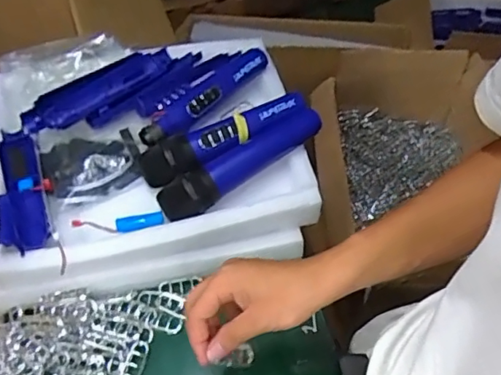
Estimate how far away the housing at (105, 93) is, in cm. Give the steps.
Edges: (21, 127), (170, 57)
Physical span parallel to the image plane ≈ 19.8 cm
Apparent span = sqrt((170 - 21)^2 + (127 - 57)^2) = 165 px
Focal length ≈ 530 px
Distance = focal length * physical span / apparent span = 530 * 19.8 / 165 = 63.6 cm
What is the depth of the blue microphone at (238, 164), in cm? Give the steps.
Edges: (162, 212), (320, 119)
Physical span parallel to the image plane ≈ 20.2 cm
Apparent span = sqrt((320 - 162)^2 + (212 - 119)^2) = 183 px
Distance = focal length * physical span / apparent span = 530 * 20.2 / 183 = 58.5 cm
